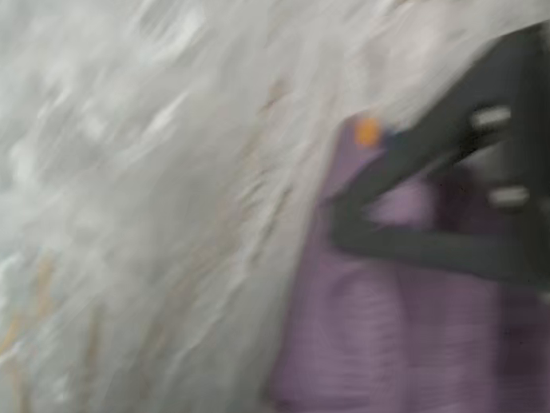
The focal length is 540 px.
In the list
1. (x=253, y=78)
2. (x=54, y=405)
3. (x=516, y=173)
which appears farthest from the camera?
(x=253, y=78)

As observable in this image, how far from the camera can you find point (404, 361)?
0.633 feet

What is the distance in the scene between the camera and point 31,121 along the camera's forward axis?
15.7cm

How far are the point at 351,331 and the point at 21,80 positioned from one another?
113mm

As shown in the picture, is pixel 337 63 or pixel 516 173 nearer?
pixel 516 173

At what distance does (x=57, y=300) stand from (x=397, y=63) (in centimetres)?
13.4

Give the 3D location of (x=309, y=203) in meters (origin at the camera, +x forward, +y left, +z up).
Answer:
(0.190, -0.013, 0.001)

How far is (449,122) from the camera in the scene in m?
0.14

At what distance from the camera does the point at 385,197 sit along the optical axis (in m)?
0.17

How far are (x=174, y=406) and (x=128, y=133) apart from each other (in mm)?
73

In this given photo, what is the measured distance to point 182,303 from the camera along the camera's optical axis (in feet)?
0.57

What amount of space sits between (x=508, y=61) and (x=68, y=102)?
11.6 centimetres

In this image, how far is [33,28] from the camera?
0.16 meters

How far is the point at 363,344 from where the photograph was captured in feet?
0.59

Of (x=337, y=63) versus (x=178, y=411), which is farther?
(x=337, y=63)

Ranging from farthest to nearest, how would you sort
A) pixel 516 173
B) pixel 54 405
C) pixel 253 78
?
pixel 253 78 > pixel 54 405 > pixel 516 173

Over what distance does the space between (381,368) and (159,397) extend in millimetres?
67

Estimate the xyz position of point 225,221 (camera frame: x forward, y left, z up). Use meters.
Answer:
(0.178, 0.013, -0.004)

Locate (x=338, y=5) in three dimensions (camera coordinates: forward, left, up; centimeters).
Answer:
(19.5, -2.4, 7.0)

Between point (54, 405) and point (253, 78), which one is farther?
point (253, 78)

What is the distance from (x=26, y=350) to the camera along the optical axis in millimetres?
157

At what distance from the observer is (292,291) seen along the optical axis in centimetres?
18.7
